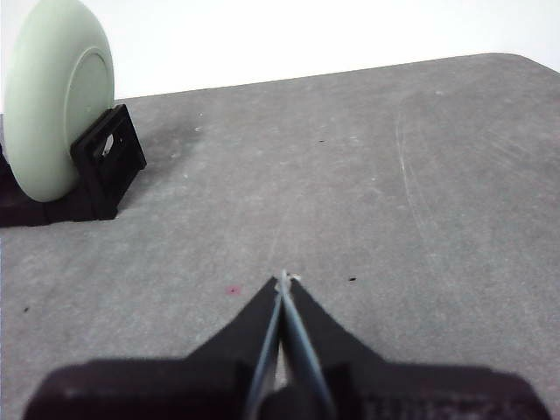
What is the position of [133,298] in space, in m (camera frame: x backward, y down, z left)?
(-0.296, 0.068, 0.115)

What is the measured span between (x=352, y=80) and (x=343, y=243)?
1.402 feet

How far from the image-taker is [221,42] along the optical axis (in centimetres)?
67.9

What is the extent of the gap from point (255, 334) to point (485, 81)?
61.8cm

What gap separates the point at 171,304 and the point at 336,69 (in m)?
0.558

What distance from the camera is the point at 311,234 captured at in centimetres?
33.8

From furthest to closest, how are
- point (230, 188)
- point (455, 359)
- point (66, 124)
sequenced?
point (230, 188)
point (66, 124)
point (455, 359)

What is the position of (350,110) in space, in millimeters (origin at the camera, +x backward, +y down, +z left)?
(-558, -139, -90)

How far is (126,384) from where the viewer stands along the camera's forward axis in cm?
5.2

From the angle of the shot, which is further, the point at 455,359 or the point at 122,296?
the point at 122,296

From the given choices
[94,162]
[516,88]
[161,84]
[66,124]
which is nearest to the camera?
[66,124]

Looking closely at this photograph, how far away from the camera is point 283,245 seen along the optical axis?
0.328m

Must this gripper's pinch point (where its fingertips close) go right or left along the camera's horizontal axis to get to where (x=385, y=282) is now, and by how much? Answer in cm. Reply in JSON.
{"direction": "right", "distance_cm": 7.0}

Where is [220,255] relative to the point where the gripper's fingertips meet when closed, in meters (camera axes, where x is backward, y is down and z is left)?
(-0.194, 0.013, 0.055)

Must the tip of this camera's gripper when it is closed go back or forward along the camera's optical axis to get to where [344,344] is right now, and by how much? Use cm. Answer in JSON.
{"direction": "back", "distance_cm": 4.7}

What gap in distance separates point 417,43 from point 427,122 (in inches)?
10.72

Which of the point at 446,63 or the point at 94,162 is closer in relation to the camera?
the point at 94,162

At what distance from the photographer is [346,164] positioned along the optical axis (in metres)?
0.431

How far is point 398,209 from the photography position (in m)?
0.352

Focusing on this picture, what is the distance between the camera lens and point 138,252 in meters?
0.343

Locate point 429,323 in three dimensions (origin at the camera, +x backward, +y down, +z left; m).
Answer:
(-0.250, 0.072, -0.090)

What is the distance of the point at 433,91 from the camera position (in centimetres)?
57.9

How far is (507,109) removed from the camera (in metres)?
0.497

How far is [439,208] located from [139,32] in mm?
579

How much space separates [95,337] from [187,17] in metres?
0.559

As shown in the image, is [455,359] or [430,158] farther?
[430,158]

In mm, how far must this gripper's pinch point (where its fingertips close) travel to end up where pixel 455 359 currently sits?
148
